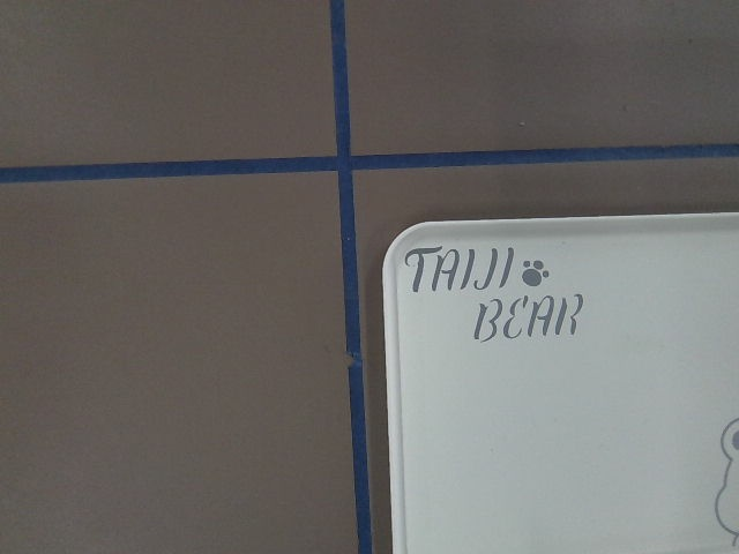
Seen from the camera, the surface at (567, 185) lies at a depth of 38.7 centimeters.
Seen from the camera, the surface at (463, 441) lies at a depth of 38.2 centimeters.
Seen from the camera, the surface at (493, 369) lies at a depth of 38.3 centimeters.
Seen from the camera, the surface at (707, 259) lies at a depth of 39.7 centimeters.
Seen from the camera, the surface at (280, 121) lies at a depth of 36.6 centimeters.
